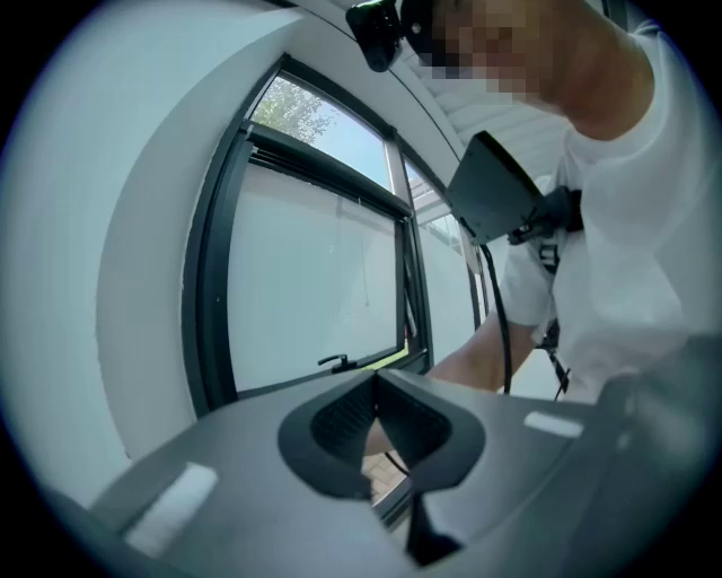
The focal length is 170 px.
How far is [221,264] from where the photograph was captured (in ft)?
1.03

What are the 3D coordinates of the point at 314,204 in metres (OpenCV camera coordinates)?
(-0.185, -0.298, 0.579)

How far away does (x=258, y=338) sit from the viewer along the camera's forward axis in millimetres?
420

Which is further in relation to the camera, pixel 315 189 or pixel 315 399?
pixel 315 189

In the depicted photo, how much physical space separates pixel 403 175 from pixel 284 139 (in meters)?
0.66

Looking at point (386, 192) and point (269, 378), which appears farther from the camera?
point (386, 192)

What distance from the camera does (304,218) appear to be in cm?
54.9

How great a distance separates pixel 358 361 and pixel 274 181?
2.317 feet

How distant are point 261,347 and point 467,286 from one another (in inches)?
65.00

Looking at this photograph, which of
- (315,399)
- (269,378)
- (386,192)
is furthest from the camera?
(386,192)

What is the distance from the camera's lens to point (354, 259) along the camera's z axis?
668mm

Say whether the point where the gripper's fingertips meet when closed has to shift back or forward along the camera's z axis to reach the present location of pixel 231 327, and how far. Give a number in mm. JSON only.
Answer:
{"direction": "forward", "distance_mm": 267}

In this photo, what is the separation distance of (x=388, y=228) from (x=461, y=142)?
1.22 m

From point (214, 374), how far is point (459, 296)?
149.7cm

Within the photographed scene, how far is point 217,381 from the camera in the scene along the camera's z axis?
0.27 m

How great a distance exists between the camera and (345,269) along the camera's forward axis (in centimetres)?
63.6

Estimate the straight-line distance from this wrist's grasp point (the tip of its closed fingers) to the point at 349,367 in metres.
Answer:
0.50

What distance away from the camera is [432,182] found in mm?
1414

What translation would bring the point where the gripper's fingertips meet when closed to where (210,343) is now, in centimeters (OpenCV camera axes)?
(-32.9, 6.8, 16.3)

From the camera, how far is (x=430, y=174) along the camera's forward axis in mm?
1379

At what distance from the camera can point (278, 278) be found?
0.48 m

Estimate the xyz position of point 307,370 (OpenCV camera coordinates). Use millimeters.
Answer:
(-180, 270, 490)

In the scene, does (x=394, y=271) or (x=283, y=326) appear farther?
(x=394, y=271)

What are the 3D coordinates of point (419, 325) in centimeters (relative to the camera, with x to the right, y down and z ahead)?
(24.6, 18.1, 73.3)

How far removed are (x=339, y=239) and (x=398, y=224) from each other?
1.212ft

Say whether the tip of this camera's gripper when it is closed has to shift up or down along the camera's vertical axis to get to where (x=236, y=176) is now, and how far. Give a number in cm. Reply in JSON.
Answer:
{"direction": "up", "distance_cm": 34.1}

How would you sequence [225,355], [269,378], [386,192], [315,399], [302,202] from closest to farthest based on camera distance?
[315,399] < [225,355] < [269,378] < [302,202] < [386,192]
